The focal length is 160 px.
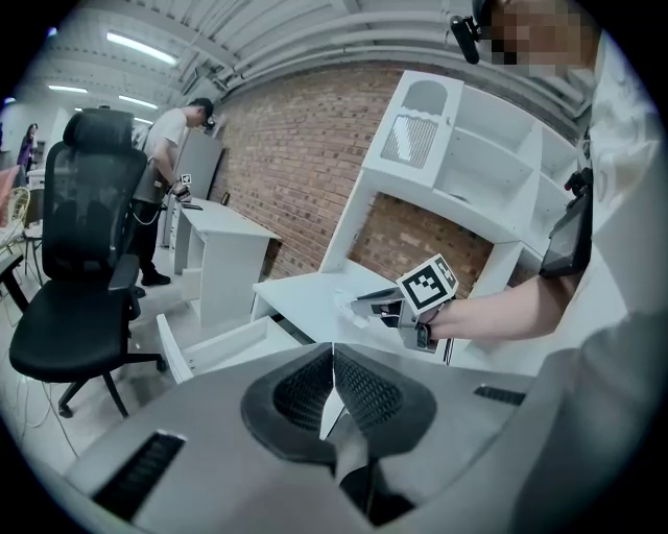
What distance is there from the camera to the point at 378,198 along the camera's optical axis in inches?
34.92

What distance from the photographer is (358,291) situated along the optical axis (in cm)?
72.6

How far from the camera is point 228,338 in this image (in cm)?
35.8

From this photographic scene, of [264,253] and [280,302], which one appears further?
[264,253]

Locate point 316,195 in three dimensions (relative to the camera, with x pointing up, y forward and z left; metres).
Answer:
(0.498, 1.066, 0.112)

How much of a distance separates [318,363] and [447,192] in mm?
951

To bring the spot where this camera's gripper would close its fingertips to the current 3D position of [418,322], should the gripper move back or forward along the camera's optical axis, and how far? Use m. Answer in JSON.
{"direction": "forward", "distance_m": 0.124}

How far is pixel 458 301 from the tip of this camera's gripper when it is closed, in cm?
22.5

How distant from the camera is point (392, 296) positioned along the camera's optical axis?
275mm

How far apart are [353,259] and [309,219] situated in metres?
0.435

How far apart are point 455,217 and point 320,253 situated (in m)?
0.821

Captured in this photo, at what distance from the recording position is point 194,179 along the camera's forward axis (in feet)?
4.771

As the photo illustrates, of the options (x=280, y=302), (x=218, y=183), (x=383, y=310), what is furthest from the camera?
(x=218, y=183)

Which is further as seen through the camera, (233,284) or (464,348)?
(233,284)

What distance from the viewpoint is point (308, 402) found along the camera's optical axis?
69 mm

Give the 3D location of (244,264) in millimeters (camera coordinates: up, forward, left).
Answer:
(6, 1019, 612)

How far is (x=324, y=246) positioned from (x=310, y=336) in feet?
2.573

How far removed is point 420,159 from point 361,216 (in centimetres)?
40.6

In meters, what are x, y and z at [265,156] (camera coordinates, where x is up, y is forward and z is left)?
(1.045, 1.278, 0.643)

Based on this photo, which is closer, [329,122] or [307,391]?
[307,391]

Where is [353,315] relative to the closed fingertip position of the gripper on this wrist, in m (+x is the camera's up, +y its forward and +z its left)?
(-0.057, 0.225, -0.038)

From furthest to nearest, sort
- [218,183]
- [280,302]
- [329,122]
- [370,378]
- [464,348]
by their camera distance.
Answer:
[218,183] > [329,122] > [464,348] > [280,302] > [370,378]

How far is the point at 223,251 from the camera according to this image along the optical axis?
0.843m

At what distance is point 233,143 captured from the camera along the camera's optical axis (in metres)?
1.537

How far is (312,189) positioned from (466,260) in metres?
1.080

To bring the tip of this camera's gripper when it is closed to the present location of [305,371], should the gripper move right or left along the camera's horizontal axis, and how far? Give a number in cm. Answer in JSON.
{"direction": "left", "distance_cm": 2.2}

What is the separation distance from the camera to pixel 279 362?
7.3cm
